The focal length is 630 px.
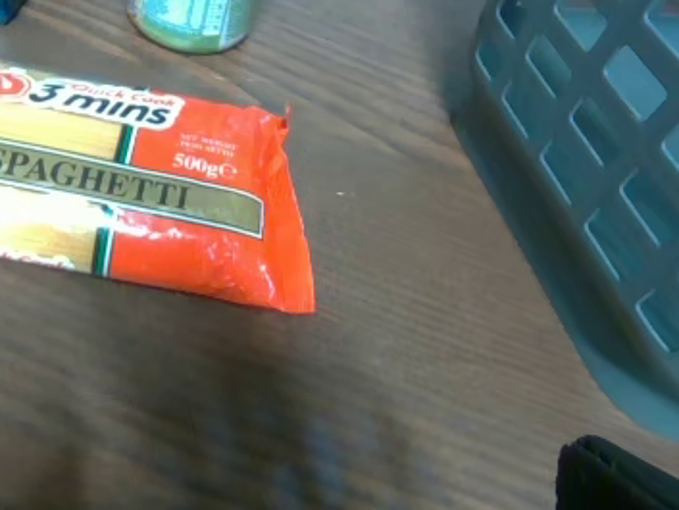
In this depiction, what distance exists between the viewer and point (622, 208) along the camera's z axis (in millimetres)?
247

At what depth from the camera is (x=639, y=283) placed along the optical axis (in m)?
0.25

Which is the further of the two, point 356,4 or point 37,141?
point 356,4

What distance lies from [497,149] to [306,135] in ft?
0.33

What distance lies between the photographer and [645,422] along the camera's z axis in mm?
269

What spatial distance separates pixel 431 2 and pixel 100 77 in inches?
8.93

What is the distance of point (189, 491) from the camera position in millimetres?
191

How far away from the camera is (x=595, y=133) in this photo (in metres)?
0.26

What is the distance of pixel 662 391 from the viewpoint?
0.26 metres

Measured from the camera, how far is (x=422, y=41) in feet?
1.24

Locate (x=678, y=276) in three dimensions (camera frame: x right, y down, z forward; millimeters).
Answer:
(114, 7, 229)

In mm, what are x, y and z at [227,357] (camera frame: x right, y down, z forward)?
(-41, 36, 221)

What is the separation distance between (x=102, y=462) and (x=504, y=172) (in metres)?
0.23

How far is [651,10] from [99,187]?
0.19 metres

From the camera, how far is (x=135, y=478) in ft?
0.61

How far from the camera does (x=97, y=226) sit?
0.20m

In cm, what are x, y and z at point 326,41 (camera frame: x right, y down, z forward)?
(-0.9, -11.9, 34.8)

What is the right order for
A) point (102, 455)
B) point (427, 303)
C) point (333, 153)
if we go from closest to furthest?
point (102, 455), point (427, 303), point (333, 153)

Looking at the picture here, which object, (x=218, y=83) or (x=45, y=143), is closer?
(x=45, y=143)

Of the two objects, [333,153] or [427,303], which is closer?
[427,303]

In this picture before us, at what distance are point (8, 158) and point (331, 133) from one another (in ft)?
0.51

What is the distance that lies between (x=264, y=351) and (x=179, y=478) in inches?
2.16

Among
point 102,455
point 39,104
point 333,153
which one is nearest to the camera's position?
point 102,455
